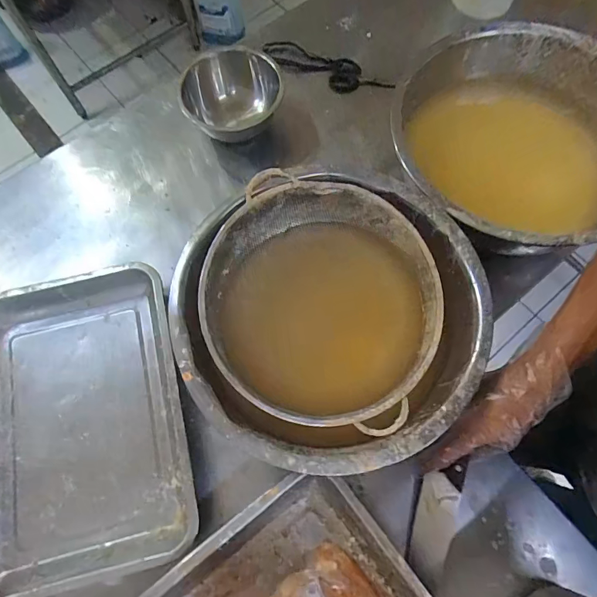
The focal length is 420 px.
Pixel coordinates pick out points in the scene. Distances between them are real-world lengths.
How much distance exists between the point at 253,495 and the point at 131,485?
172 mm

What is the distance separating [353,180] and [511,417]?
350 millimetres

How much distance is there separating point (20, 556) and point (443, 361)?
59.2 centimetres

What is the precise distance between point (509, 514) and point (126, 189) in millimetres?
824

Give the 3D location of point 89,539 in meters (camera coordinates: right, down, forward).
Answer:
(-0.273, 0.315, 0.552)

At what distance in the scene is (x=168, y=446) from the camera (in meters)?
0.59

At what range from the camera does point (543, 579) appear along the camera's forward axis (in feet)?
1.71

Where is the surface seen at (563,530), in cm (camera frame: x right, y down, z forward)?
(34.1, 29.9, 54.4)

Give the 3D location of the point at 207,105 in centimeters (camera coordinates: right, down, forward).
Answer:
(-16.8, -35.7, 78.2)

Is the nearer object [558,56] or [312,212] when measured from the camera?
[312,212]

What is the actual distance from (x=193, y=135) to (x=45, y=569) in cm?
66.1

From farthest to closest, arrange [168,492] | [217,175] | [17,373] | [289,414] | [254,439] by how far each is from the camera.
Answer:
[217,175] → [17,373] → [168,492] → [289,414] → [254,439]

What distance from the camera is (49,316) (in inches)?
25.17

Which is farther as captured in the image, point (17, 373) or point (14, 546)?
point (17, 373)

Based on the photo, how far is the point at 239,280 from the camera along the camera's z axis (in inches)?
24.26

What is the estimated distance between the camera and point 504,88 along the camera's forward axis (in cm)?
71.4

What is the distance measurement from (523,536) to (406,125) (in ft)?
2.17

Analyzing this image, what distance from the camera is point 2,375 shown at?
0.63 metres

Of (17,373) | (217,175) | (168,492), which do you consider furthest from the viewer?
(217,175)

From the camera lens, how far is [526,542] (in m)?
0.54

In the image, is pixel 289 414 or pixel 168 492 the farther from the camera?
pixel 168 492

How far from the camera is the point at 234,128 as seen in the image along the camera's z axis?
752mm

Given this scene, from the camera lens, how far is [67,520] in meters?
0.56
